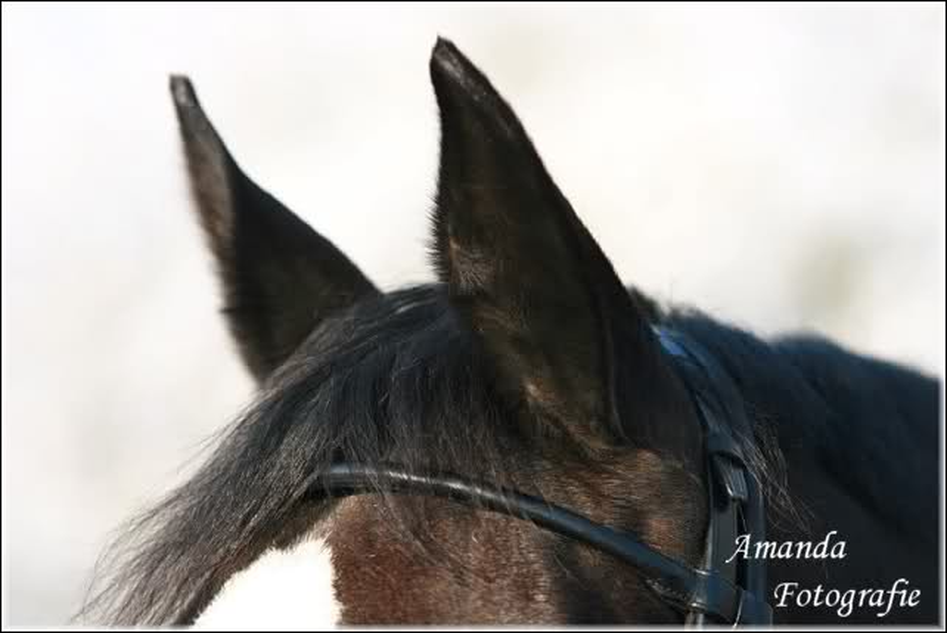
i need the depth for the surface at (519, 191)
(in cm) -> 73.4 cm.
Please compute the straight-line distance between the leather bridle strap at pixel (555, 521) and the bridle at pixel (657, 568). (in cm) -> 5.1 cm.
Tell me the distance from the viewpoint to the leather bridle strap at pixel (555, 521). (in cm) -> 79.6 cm.
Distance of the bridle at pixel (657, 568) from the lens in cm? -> 79.9 cm.
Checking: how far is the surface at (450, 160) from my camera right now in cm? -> 73.6 cm.
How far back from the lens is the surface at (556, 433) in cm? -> 80.6 cm.
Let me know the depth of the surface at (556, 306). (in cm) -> 76.6 cm.
